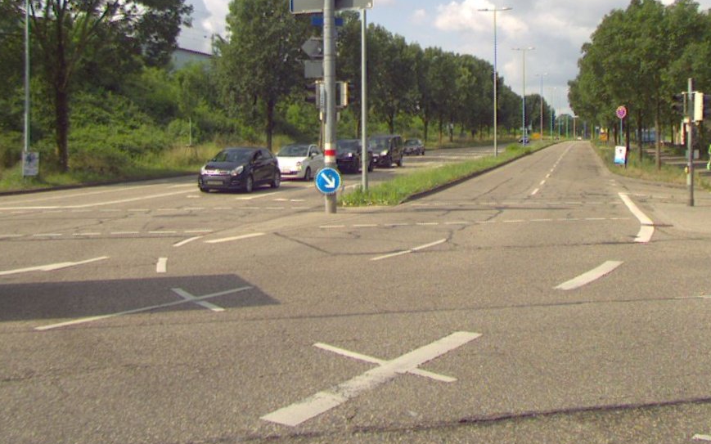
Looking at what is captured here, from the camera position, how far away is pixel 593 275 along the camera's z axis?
10.7 m

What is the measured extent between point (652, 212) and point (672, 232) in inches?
224

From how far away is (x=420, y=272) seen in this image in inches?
424

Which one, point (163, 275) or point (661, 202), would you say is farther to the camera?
point (661, 202)

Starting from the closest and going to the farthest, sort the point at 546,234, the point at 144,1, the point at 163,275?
the point at 163,275
the point at 546,234
the point at 144,1

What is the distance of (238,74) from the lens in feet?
172

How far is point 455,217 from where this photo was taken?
18.5 meters

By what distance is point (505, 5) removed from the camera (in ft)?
180

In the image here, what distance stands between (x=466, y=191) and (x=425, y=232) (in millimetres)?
11857

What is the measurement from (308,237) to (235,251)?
2131 millimetres

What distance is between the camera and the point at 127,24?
3427 centimetres

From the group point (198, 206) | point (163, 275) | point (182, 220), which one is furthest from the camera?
point (198, 206)

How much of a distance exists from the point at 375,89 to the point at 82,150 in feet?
129

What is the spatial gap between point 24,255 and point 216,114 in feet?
166

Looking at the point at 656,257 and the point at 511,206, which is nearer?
the point at 656,257

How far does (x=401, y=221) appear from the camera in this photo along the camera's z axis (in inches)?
699

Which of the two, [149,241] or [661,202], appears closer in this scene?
[149,241]

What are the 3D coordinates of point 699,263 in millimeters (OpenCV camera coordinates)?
(4791, 536, 11784)

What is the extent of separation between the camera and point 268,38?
5511 centimetres

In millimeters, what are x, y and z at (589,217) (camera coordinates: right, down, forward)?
(5261, -117, 18785)

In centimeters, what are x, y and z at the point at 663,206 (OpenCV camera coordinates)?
(839, -44, 2279)

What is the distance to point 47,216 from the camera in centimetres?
1843

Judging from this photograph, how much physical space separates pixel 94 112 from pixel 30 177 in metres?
18.7
